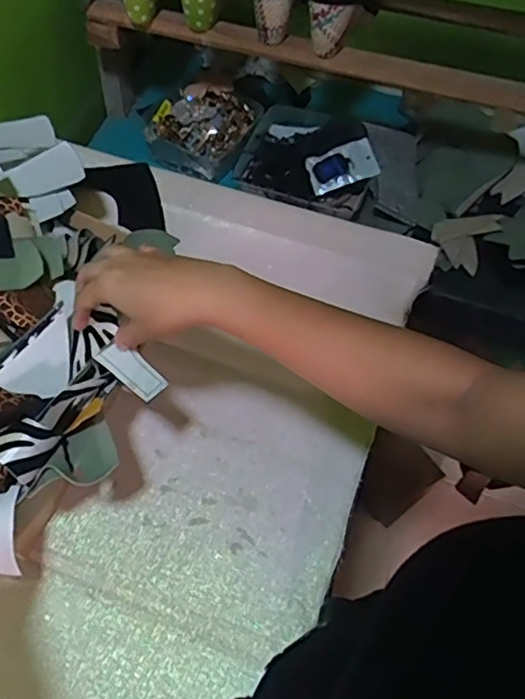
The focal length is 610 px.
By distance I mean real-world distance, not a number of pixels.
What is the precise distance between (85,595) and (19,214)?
367 mm

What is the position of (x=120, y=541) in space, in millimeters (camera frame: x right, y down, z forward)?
(-140, 186, 588)

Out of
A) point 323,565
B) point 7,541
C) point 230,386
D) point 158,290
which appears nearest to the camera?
point 158,290

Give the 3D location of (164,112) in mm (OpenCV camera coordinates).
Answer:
(-164, -398, 982)

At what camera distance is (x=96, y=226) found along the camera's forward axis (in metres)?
0.636

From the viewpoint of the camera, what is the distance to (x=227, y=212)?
774 mm

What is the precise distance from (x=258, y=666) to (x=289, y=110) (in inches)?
32.17

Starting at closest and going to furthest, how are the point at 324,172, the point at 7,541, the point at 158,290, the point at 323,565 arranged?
the point at 158,290 → the point at 7,541 → the point at 323,565 → the point at 324,172

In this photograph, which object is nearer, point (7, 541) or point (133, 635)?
point (7, 541)

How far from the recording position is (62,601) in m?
0.554

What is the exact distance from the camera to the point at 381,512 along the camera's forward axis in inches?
53.79

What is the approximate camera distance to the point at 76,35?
0.913 meters

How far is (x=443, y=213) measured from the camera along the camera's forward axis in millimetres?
984

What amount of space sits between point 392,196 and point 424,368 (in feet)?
1.845

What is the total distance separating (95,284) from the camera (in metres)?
0.446

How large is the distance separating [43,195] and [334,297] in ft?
1.213

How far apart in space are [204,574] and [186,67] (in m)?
0.936

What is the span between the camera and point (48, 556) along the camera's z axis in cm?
57.1

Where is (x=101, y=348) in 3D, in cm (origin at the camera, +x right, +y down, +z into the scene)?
(-13.6, -0.1, 49.8)

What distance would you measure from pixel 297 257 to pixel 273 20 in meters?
0.303

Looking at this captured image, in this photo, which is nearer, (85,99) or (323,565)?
(323,565)

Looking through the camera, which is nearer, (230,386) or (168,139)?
(230,386)

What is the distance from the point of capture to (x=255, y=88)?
1.129 metres
